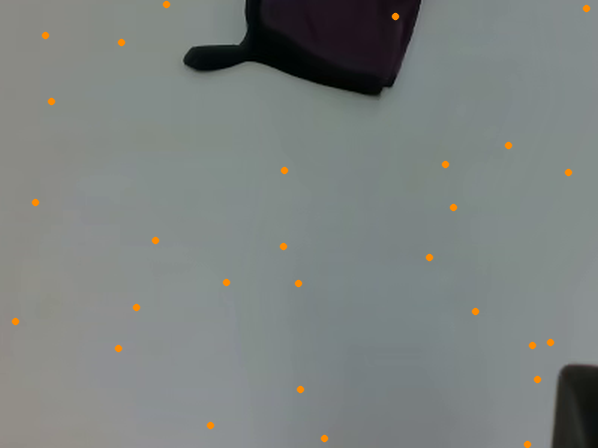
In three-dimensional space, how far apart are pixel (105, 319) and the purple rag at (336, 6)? 10.0 inches
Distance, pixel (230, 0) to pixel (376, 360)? 10.8 inches
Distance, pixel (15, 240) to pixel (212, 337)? 5.1 inches
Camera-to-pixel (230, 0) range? 24.6 inches
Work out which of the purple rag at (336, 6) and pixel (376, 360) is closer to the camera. Pixel (376, 360)
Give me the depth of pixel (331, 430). 19.3 inches
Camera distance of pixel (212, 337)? 20.2 inches
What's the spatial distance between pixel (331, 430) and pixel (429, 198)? 6.2 inches
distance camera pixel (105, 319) 20.2 inches
